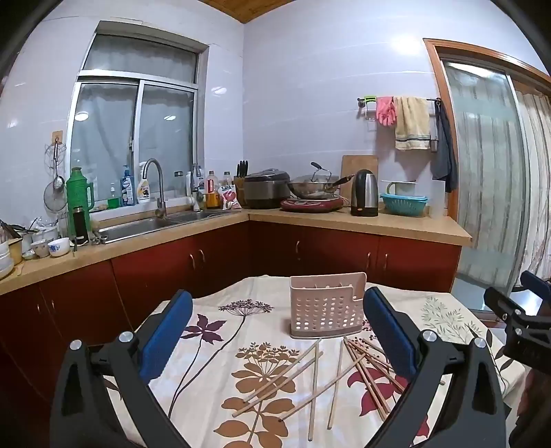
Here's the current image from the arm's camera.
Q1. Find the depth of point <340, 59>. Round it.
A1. That's 114 centimetres.

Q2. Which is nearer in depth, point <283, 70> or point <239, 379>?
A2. Looks like point <239, 379>.

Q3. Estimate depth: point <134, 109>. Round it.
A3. 108 centimetres.

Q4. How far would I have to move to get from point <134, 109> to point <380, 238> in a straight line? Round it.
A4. Best guess: 176 centimetres.

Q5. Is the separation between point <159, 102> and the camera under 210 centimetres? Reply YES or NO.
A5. YES

